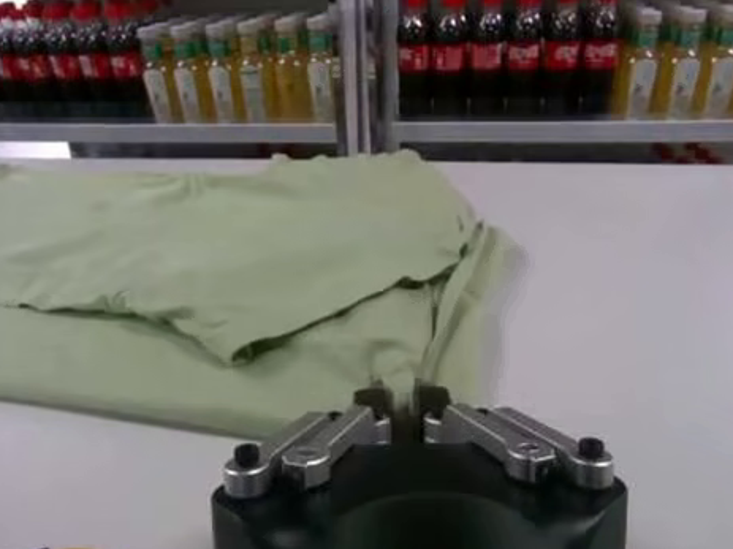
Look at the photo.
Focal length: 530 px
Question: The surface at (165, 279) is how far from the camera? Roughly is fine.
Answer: 14 in

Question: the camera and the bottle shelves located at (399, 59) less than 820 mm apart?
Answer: No

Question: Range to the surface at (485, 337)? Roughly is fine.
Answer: 11 in

